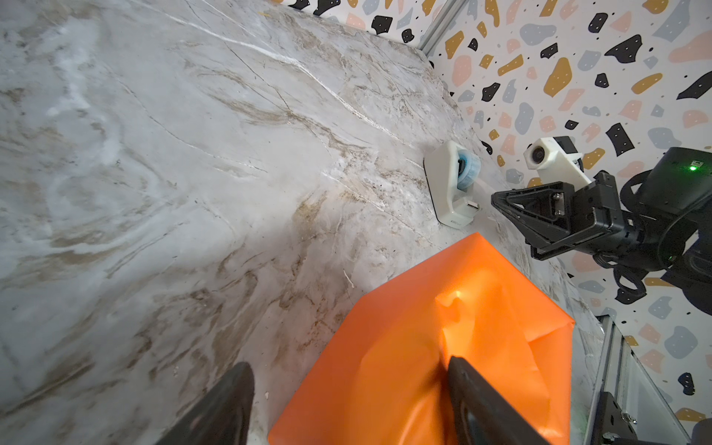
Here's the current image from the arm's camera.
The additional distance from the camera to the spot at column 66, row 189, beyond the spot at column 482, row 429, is 0.093 m.
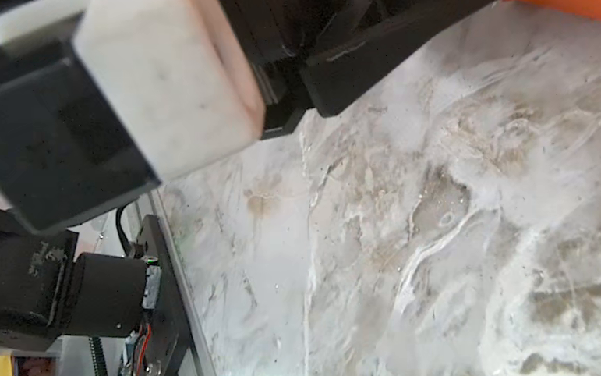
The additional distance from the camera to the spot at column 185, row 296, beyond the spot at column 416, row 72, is 0.215 m.
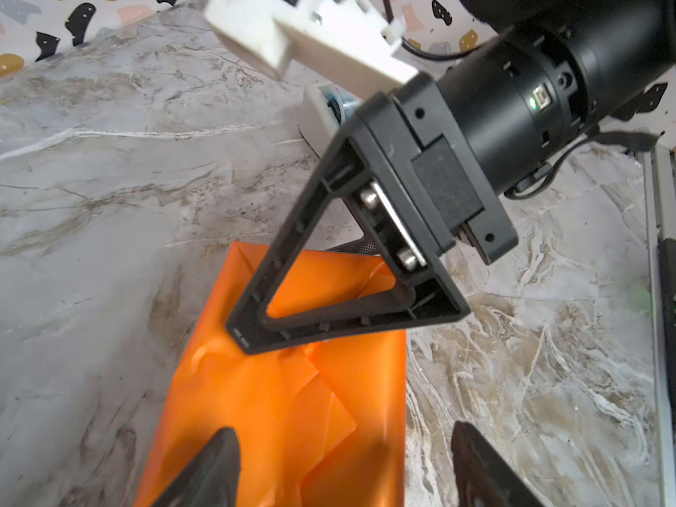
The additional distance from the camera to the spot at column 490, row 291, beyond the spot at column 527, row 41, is 0.183 m.
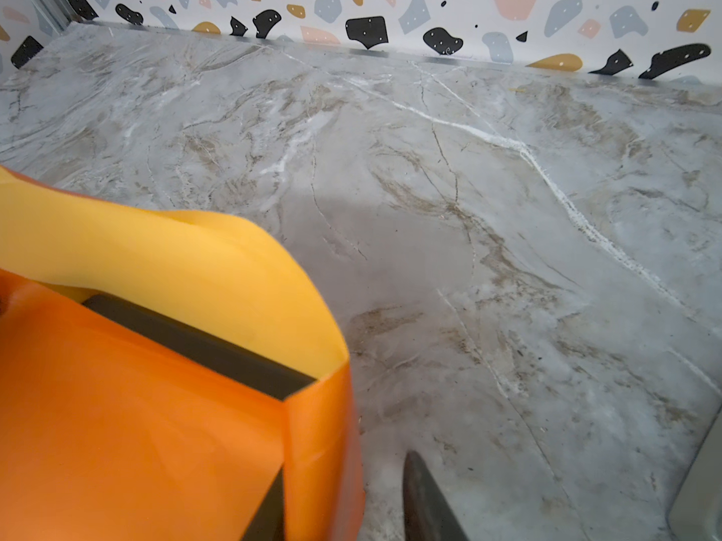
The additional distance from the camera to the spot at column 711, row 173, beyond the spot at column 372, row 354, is 0.056 m.
